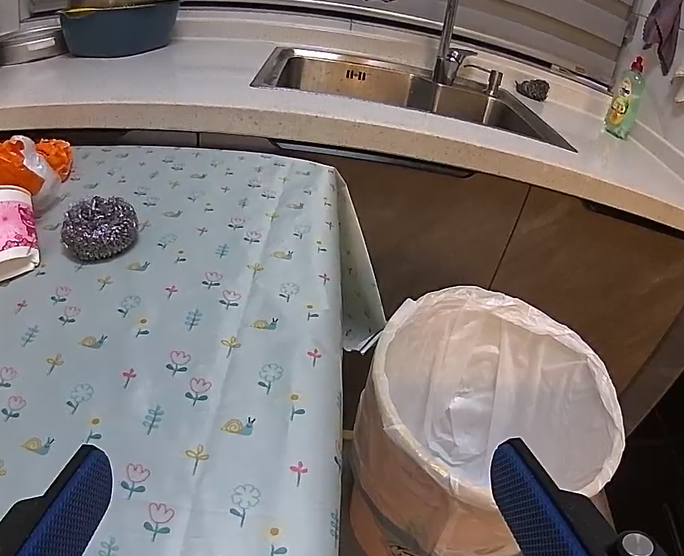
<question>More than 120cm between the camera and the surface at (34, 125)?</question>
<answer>No</answer>
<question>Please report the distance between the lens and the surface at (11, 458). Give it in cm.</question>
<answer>About 22.6cm</answer>
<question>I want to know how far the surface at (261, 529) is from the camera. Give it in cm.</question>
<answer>About 23.1cm</answer>
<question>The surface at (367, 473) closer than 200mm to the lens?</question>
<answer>No</answer>
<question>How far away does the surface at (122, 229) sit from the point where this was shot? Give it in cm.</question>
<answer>About 39.7cm</answer>
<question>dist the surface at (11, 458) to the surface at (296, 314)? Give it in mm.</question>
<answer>About 243mm</answer>
